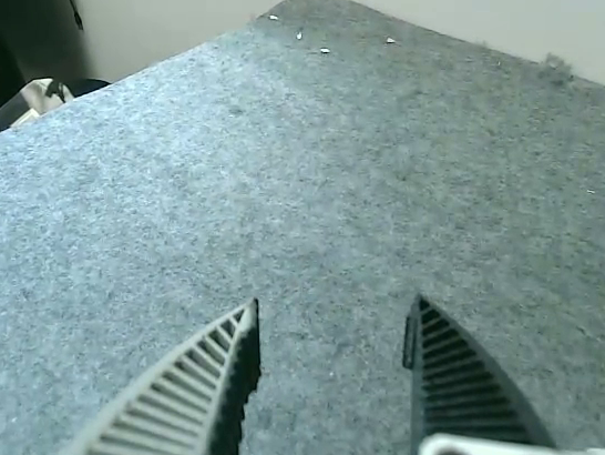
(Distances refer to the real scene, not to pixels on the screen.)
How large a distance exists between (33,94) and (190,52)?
1.344ft

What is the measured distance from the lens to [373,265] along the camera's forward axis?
29.2 cm

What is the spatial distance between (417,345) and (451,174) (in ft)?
0.836

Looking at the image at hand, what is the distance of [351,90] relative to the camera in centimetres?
43.1

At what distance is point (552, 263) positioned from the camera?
28.9 centimetres

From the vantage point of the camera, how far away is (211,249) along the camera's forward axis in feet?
1.007

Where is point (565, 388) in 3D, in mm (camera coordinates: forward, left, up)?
(235, -124, -76)

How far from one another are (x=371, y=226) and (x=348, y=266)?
37 mm

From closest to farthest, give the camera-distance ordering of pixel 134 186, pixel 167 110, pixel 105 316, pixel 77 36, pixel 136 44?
pixel 105 316
pixel 134 186
pixel 167 110
pixel 136 44
pixel 77 36

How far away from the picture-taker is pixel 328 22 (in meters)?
0.524

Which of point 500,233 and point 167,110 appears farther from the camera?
point 167,110

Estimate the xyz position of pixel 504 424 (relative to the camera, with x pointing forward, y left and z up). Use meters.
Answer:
(0.088, -0.036, -0.035)

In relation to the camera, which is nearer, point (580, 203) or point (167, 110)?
point (580, 203)

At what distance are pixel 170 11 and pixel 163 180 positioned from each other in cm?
60.1

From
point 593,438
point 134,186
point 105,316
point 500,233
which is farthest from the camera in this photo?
point 134,186

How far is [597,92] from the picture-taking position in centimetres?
41.2

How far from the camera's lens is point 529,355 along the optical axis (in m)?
0.248

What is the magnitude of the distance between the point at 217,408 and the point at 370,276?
20.2 cm

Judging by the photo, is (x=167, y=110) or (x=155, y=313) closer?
(x=155, y=313)

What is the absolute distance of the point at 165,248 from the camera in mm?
309

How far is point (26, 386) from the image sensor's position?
9.70 inches

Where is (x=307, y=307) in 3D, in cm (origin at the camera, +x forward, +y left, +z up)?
(27.3, -0.3, -4.4)

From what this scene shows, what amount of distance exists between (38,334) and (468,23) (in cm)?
45.3
